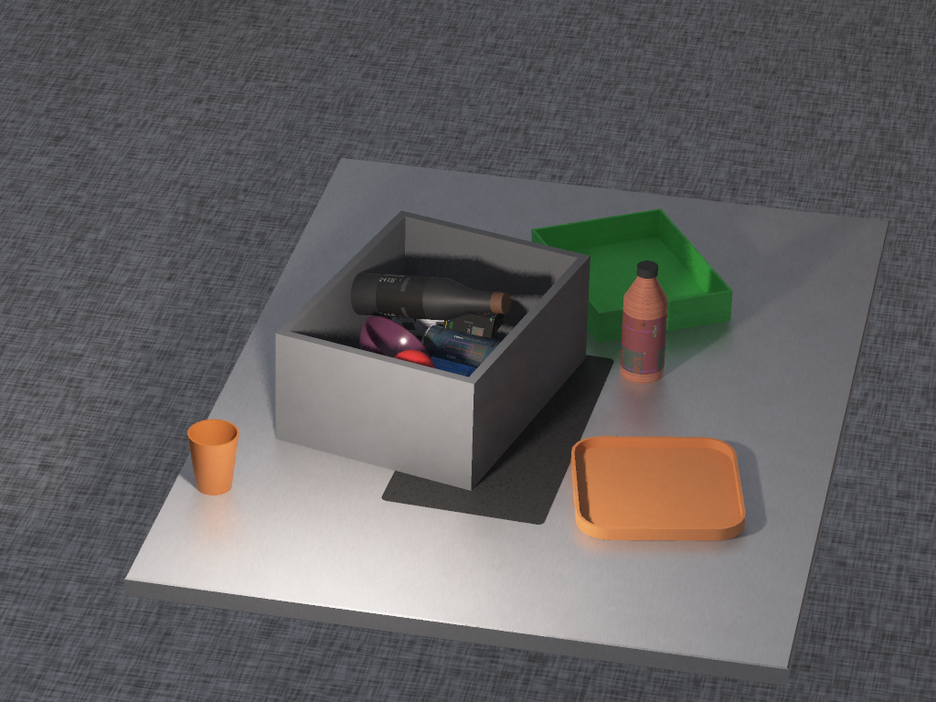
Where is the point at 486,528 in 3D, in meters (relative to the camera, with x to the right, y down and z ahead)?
(0.025, 0.239, 4.995)

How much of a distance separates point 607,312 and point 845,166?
2.076 m

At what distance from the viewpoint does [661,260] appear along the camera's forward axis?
564.5 centimetres

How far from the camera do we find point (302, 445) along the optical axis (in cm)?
516.5

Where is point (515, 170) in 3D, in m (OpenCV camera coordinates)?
(0.095, -0.357, 7.341)

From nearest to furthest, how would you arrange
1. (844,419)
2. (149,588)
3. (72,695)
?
(149,588) < (844,419) < (72,695)

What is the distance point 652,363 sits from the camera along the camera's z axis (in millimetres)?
5319

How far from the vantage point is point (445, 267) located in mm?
5405

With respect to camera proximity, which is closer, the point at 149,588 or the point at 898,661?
the point at 149,588

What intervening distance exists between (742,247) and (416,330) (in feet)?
1.959

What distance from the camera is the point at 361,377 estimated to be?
506.5 centimetres

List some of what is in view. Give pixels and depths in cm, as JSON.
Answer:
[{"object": "bottle", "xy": [643, 327], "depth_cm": 528.6}, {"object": "cup", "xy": [213, 454], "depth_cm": 500.8}]

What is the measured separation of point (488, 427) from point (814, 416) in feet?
1.641

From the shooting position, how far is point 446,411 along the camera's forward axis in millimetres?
5030

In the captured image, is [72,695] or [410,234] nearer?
[410,234]

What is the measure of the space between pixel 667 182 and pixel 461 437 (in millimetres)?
2352

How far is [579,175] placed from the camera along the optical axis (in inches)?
288.47

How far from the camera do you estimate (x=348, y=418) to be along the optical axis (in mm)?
5107
